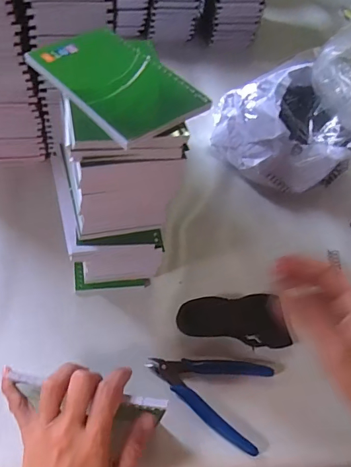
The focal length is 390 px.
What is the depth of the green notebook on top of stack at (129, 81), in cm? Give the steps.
Edge pixels: (25, 55), (211, 103)
Real size across the view: about 14.4 cm
Size in pixels = sqrt((211 - 25)^2 + (103 - 55)^2) = 192 px
Depth = focal length * real size / size in pixels = 390 * 14.4 / 192 = 29.2 cm
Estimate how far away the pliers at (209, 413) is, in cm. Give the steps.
Edge pixels: (149, 369), (274, 369)
Real size across the view: about 12.5 cm
Size in pixels = 274 - 149 = 125 px
Depth = focal length * real size / size in pixels = 390 * 12.5 / 125 = 39.0 cm
